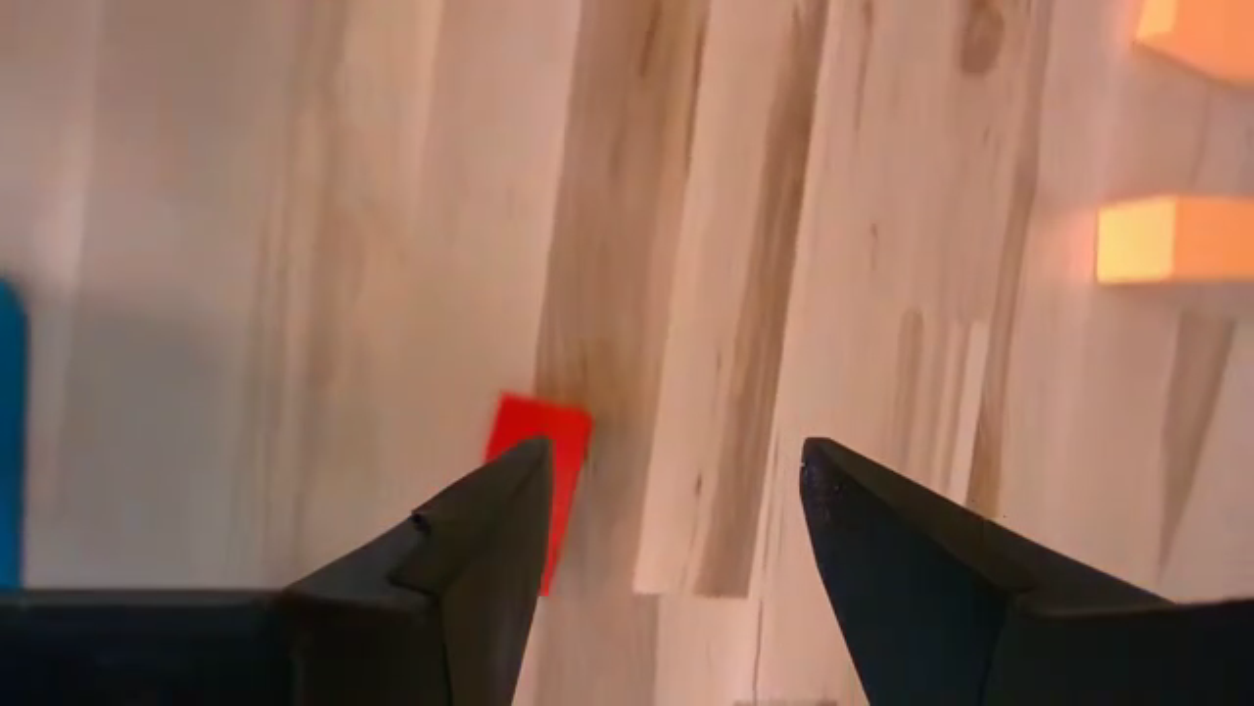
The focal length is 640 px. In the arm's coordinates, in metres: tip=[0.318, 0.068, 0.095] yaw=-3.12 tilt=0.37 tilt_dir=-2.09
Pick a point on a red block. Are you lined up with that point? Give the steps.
Red block: at (530, 418)
Where the gripper would land: (599, 406)
Offset right in the picture ≈ -0.023 m
Offset up in the picture ≈ -0.002 m
Picture right, in the arm's axes = (cos(yaw), sin(yaw)) = (cos(-3.12), sin(-3.12)) = (-1.000, -0.022)
Picture up, in the arm's axes = (-sin(yaw), cos(yaw)) = (0.022, -1.000)
Move = offset right * picture right + offset up * picture up = -0.023 * (-1.000, -0.022) + (-0.002) * (0.022, -1.000) = (0.023, 0.003) m
Target = tip + move = (0.318, 0.068) + (0.023, 0.003) = (0.341, 0.071) m
Length of the move = sqrt(0.023^2 + 0.003^2) = 0.023 m
Lined up (within 0.02 m)? 0.023 >= 0.02, so no
